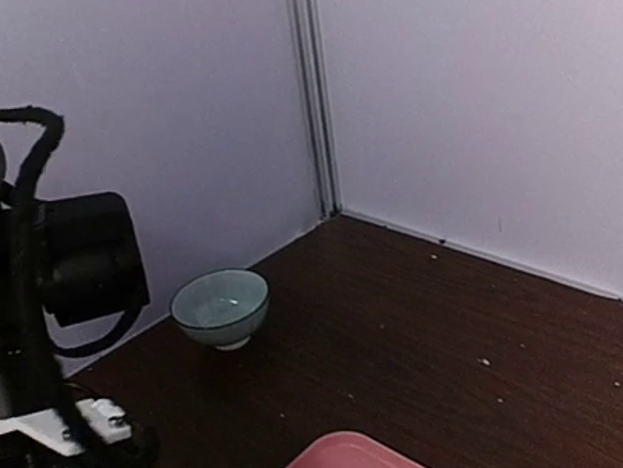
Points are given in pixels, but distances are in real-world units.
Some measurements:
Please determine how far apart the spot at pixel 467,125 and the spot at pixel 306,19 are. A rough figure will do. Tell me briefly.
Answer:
Best guess: 29 centimeters.
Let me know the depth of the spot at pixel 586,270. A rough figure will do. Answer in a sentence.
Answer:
The spot at pixel 586,270 sits about 59 centimeters away.
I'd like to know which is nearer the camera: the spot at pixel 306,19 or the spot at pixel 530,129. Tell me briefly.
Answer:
The spot at pixel 530,129, by the look of it.
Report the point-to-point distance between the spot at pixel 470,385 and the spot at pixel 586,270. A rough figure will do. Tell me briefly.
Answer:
Roughly 25 centimeters in a straight line.
